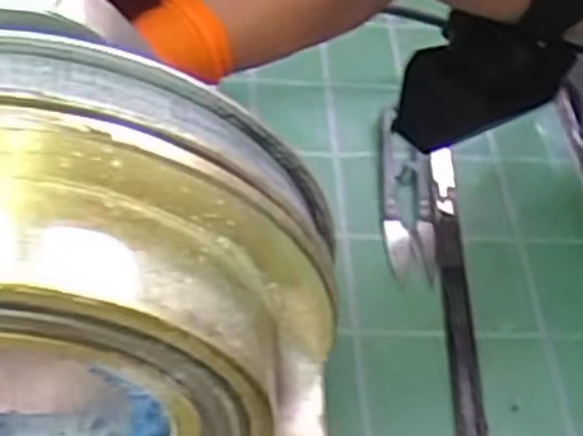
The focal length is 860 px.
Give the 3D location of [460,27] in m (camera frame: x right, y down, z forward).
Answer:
(0.058, -0.066, 0.300)

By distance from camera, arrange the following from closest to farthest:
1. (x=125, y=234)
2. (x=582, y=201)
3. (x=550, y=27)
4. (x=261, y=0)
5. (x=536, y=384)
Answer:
(x=125, y=234), (x=261, y=0), (x=550, y=27), (x=536, y=384), (x=582, y=201)

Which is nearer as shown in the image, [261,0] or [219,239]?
[219,239]

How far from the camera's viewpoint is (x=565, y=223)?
0.394 m

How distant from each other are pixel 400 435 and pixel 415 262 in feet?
0.265

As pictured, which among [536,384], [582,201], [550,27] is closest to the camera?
[550,27]

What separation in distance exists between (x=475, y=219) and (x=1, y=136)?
0.950 feet

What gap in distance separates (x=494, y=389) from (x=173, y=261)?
0.230m

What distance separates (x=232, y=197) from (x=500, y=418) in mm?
226

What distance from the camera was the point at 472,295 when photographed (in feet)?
1.193

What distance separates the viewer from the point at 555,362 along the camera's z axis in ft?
1.146

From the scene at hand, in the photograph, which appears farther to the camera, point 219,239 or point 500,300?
point 500,300

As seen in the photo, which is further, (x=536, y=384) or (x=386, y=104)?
(x=386, y=104)

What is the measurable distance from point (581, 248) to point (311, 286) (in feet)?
0.845

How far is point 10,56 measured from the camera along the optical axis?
5.35 inches

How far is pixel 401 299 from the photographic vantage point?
36.6 centimetres

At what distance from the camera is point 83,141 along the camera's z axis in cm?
12.9

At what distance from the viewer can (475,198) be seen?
39.5 centimetres

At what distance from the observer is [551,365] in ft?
1.144

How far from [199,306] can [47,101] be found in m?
0.040

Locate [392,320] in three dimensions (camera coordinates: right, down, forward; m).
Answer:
(0.041, 0.042, 0.359)

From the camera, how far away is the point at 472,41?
30.0cm

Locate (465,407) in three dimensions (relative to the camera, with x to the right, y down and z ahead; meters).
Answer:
(0.065, 0.071, 0.333)
